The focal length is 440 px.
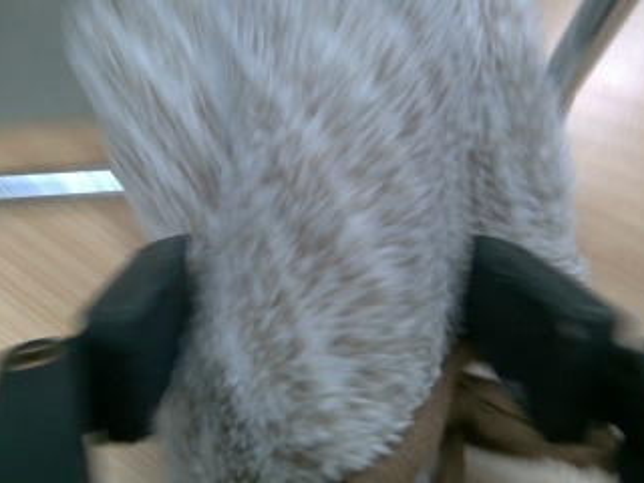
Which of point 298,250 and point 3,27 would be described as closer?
point 298,250

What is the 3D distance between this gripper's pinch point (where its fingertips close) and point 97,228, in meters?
0.07

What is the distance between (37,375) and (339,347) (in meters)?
0.05

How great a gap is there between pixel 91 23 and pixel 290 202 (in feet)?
0.23

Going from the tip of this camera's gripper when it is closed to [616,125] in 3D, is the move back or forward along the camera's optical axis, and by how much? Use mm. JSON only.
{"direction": "forward", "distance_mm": 37}

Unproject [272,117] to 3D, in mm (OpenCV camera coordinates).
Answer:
(-11, -27, 93)

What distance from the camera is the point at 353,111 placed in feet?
0.30

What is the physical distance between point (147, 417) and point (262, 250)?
0.04 m

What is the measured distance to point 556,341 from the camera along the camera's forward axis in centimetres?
6.8

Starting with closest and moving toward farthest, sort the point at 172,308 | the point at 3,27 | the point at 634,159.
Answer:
1. the point at 172,308
2. the point at 634,159
3. the point at 3,27

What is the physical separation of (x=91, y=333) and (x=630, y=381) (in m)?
0.08

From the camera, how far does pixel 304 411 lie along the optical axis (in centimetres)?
7.7

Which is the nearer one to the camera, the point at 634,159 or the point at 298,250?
the point at 298,250

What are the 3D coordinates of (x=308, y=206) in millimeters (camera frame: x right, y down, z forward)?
(-3, -7, 88)

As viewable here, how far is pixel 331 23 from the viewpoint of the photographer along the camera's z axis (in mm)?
96

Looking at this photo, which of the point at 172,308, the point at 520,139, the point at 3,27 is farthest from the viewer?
the point at 3,27

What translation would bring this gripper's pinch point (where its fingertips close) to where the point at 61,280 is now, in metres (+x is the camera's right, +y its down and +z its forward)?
(-0.076, 0.005, 0.008)

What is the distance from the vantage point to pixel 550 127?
10.5 cm

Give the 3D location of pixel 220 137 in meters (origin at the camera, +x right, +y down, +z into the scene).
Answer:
(-0.023, -0.024, 0.098)

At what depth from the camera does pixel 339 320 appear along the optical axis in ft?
0.27

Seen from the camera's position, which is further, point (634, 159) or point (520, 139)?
point (634, 159)

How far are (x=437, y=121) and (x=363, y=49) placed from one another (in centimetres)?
2.2

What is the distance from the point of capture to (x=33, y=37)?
16.7 centimetres

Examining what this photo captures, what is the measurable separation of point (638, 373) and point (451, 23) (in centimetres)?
7.7

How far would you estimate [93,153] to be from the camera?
14.1 centimetres

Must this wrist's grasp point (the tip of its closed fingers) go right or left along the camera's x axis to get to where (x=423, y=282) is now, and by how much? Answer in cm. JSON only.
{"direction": "right", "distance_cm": 1.8}

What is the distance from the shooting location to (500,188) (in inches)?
4.05
